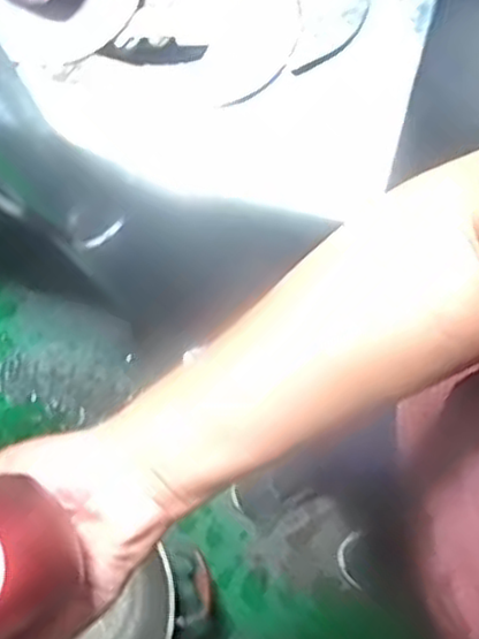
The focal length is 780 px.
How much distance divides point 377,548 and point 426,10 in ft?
2.83

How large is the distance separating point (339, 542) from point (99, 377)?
1.510ft

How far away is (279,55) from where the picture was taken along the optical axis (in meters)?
0.68

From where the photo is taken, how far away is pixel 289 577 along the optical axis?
125.9cm

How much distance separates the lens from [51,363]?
1.31 metres

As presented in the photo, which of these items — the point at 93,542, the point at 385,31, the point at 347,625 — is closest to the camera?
the point at 93,542

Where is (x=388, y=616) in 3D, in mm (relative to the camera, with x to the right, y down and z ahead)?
(220, 438, 1242)

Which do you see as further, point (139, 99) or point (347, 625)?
point (347, 625)

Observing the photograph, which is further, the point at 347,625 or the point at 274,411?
the point at 347,625

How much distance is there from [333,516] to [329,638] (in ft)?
0.56

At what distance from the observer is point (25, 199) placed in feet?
2.21

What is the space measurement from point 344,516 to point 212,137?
30.42 inches

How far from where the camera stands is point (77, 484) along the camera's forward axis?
38.6 centimetres

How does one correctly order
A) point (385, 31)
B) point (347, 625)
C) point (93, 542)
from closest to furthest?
1. point (93, 542)
2. point (385, 31)
3. point (347, 625)

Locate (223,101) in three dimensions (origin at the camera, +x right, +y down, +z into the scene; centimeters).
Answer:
(-1.4, -19.5, 68.8)

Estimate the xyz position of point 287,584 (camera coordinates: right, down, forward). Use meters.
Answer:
(0.071, 0.399, 1.256)

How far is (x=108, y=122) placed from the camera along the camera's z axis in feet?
2.22

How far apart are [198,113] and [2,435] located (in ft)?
2.57

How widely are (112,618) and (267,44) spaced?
85.3cm

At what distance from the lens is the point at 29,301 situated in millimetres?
1328

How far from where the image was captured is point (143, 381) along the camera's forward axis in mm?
1327

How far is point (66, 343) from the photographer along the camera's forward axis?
4.333ft
